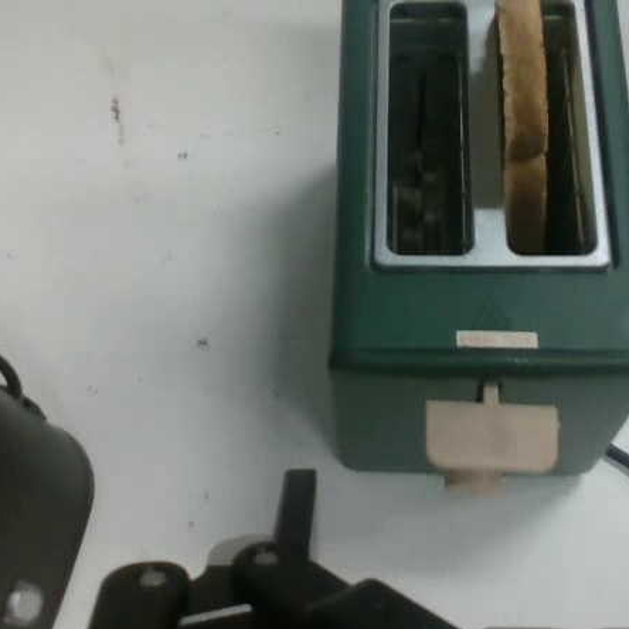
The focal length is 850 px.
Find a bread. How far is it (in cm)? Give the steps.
Position in the image: (522, 108)
Endpoints: (505, 128), (547, 126)
Span in pixels = √((547 − 505)² + (128 − 126)²) = 42 px
Real span ≈ 1.6 cm
Depth = focal length × real span / span in pixels = 850 × 1.6 / 42 = 32.4 cm
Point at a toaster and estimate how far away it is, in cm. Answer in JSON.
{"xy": [492, 306], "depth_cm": 33.2}
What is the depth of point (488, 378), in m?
0.33
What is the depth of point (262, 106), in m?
0.58
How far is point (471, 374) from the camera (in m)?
0.33
